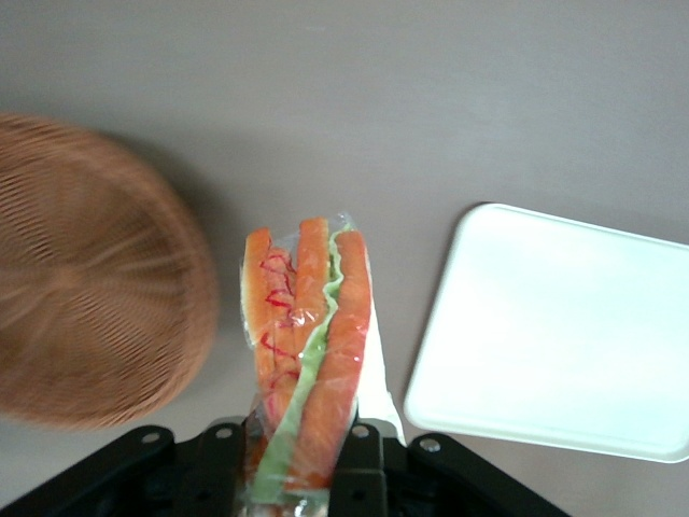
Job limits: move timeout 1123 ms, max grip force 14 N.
1. State how much farther from the camera the cream tray at 561,335 is than the sandwich at 308,355. [meters] Leave out the unit.
0.329
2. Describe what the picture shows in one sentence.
A black gripper is at a wrapped hot dog-style sandwich on a grey surface, with a round woven basket on the left and a pale rectangular tray on the right.
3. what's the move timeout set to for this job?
1123 ms
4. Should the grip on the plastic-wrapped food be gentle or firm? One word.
Gentle
5. what is distance of the reddish-brown woven basket at 86,280 to the camera
[meters] Leave out the unit.
0.402
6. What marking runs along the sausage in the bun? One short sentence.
A red zigzag line runs along it.
